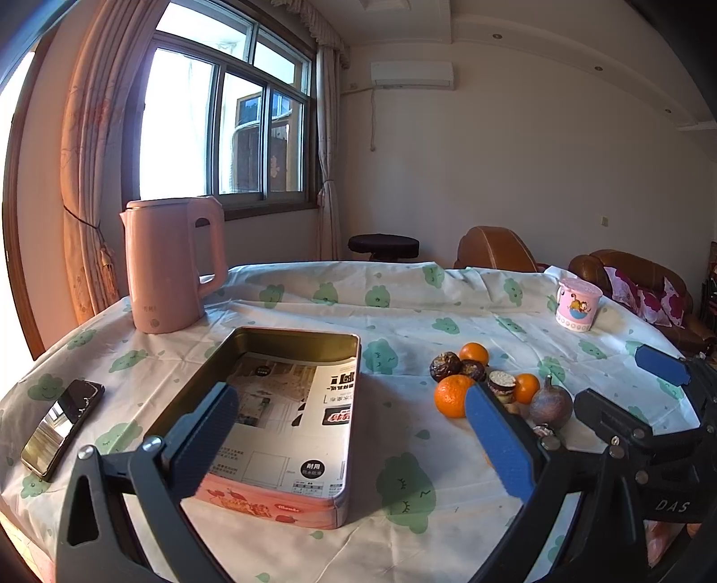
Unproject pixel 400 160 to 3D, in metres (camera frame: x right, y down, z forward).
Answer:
(0.474, -1.379, 2.289)

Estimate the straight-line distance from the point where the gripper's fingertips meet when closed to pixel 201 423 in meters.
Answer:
0.074

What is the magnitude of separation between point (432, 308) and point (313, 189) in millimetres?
2149

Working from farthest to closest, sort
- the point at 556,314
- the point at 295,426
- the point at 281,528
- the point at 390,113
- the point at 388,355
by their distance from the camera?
the point at 390,113 → the point at 556,314 → the point at 388,355 → the point at 295,426 → the point at 281,528

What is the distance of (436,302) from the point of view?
48.0cm

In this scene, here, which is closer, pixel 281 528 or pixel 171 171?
pixel 281 528

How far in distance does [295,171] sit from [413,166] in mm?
1086

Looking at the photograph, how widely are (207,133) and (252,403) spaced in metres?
1.566

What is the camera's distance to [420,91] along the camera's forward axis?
6.403 ft

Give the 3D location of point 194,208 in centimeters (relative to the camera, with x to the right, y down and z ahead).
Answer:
(-24.9, -15.7, 36.5)

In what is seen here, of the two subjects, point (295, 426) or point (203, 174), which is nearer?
point (295, 426)

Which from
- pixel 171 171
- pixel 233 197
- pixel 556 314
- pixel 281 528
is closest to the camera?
pixel 281 528

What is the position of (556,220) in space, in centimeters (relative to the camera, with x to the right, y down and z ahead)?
(198.2, -82.7, 198.7)

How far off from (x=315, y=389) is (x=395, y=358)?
109 millimetres

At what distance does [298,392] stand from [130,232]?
1.164 feet

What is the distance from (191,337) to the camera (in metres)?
0.366

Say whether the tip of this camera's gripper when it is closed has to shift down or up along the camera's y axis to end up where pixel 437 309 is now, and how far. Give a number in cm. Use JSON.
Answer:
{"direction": "up", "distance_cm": 3.1}

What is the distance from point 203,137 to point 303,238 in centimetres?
121.0

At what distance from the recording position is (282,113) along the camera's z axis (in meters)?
1.795

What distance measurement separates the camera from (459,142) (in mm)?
2056

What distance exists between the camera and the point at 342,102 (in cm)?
220.4

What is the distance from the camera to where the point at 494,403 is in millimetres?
86

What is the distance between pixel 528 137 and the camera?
70.70 inches

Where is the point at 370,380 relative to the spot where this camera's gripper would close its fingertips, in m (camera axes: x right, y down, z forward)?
(0.023, 0.047, 0.166)

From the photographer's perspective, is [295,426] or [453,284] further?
[453,284]

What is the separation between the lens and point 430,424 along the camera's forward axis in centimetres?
23.2

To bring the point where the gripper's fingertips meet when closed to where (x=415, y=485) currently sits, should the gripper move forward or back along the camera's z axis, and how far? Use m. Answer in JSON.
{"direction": "forward", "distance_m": 0.040}
